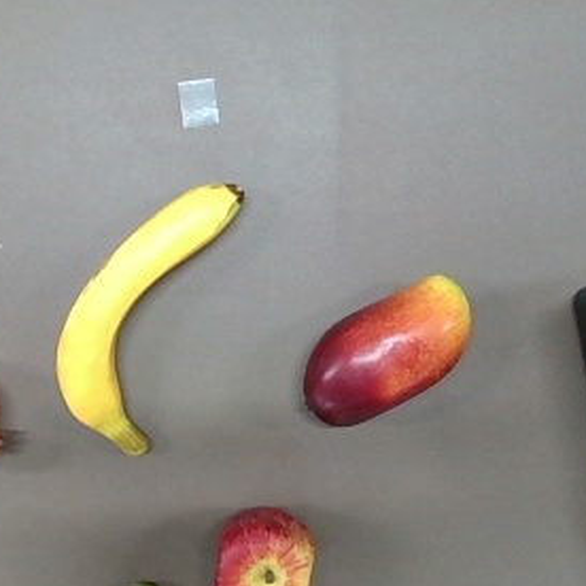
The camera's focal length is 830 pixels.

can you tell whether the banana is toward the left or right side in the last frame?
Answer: left
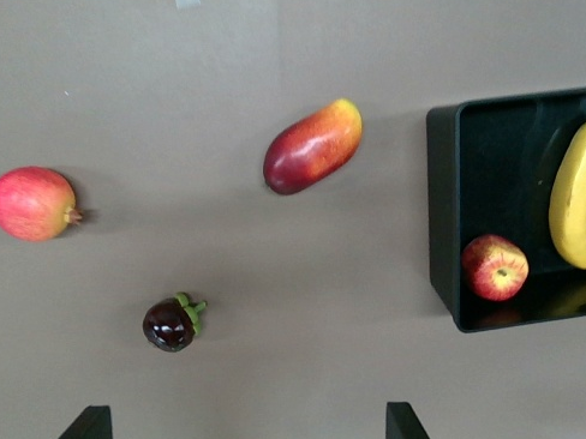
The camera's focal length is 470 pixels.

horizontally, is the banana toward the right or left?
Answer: right
